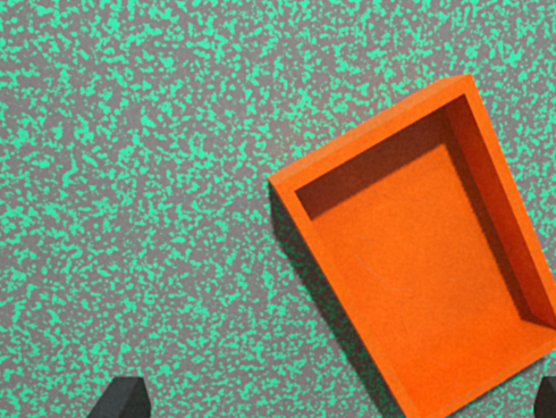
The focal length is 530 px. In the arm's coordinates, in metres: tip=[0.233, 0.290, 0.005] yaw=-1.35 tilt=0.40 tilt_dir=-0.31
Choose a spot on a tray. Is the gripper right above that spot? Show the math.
Tray: at (428, 249)
Spot straight below the gripper: (300, 301)
Offset right in the picture ≈ 0.050 m
Offset up in the picture ≈ 0.018 m
Picture right, in the arm's axes = (cos(yaw), sin(yaw)) = (cos(-1.35), sin(-1.35)) = (0.219, -0.976)
Picture up, in the arm's axes = (-sin(yaw), cos(yaw)) = (0.976, 0.219)
Move = offset right × picture right + offset up × picture up = 0.050 × (0.219, -0.976) + 0.018 × (0.976, 0.219) = (0.029, -0.045) m
Goal = tip + move = (0.233, 0.290) + (0.029, -0.045) = (0.262, 0.245) m
Distance to move = √(0.029² + (-0.045)²) = 0.054 m
Lined up (within 0.02 m)? 0.054 ≥ 0.02, so no
